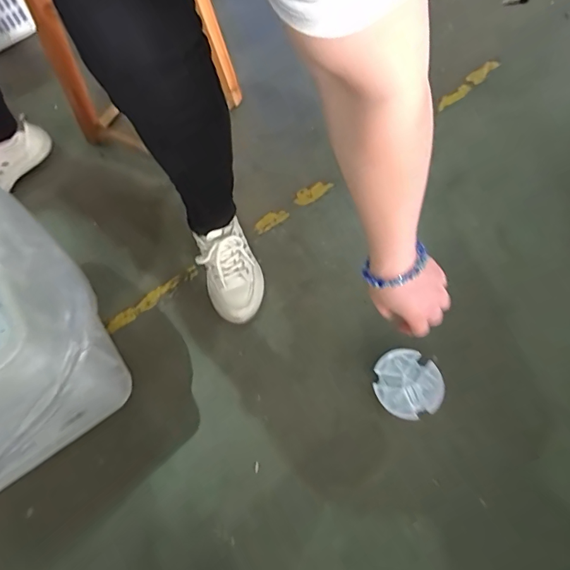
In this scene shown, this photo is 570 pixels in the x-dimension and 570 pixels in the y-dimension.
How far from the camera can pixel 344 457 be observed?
26.44 inches

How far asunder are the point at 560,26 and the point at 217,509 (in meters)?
1.288

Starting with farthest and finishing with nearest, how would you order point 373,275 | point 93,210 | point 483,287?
point 93,210 → point 483,287 → point 373,275

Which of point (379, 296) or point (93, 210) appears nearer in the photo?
point (379, 296)

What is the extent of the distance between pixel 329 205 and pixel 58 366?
567 mm

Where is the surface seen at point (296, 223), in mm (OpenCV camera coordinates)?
(23, -121, 854)

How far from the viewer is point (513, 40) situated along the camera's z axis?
1081 millimetres

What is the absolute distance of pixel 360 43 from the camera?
257mm

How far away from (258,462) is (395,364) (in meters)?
0.270

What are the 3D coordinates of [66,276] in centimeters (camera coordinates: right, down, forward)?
(-28.4, -1.1, 56.4)

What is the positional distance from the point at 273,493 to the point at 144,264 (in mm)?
478

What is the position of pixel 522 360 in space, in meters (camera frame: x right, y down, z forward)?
(0.395, 0.126, 0.722)

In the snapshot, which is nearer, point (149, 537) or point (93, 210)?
point (149, 537)

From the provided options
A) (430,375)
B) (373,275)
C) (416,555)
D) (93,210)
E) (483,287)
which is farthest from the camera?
(93,210)

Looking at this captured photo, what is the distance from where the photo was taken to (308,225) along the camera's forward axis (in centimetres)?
85.2

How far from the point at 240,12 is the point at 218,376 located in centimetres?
84.0

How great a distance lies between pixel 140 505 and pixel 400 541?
38.7 centimetres

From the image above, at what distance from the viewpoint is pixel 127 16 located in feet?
1.208

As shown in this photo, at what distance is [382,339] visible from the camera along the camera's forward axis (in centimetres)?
74.2

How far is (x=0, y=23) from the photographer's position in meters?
1.079

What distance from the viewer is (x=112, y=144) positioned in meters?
0.941

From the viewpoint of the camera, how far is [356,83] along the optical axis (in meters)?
0.273

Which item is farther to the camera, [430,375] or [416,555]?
[430,375]
